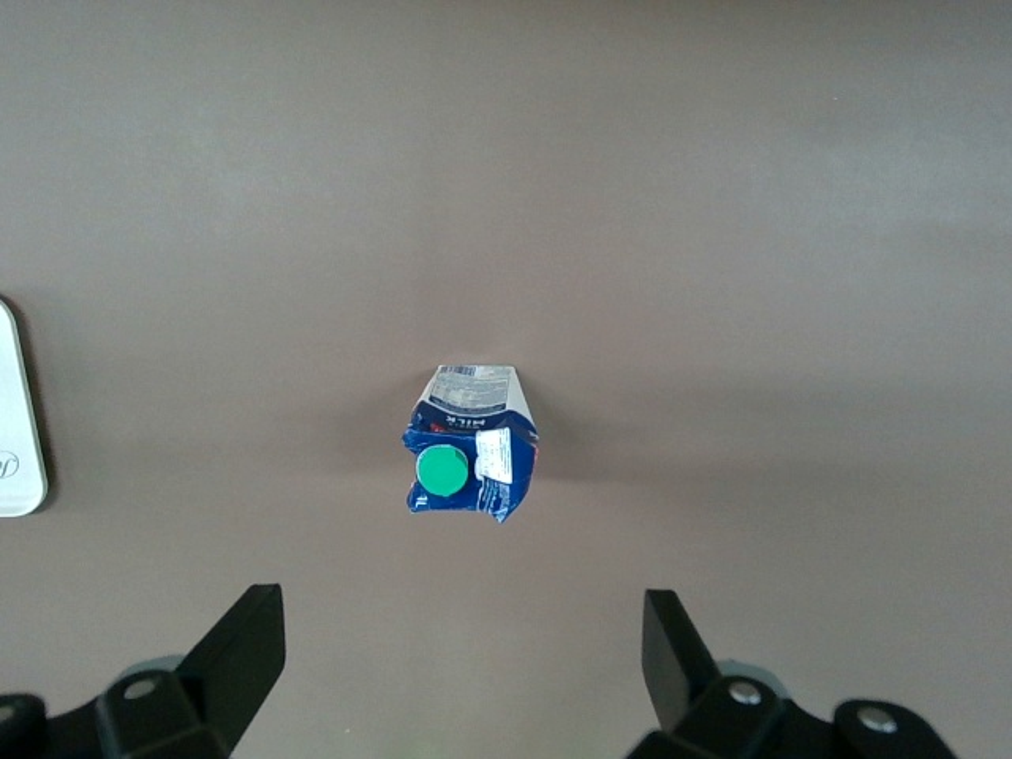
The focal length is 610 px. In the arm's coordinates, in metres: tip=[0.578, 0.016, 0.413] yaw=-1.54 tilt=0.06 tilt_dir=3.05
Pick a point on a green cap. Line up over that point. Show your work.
Green cap: pixel (445, 470)
Where the gripper would land: (497, 369)
Error right in the picture ≈ -0.030 m
Error up in the picture ≈ -0.035 m
Picture right, in the arm's axes = (cos(yaw), sin(yaw)) = (cos(-1.54), sin(-1.54)) = (0.031, -1.000)
Picture up, in the arm's axes = (-sin(yaw), cos(yaw)) = (1.000, 0.031)
Move = error right * picture right + error up * picture up = -0.030 * (0.031, -1.000) + (-0.035) * (1.000, 0.031) = (-0.036, 0.029) m
Target = tip + move = (0.578, 0.016) + (-0.036, 0.029) = (0.542, 0.045) m
Length of the move = sqrt((-0.036)^2 + 0.029^2) = 0.046 m
Lined up before moving (within 0.02 m)? 0.046 >= 0.02, so no
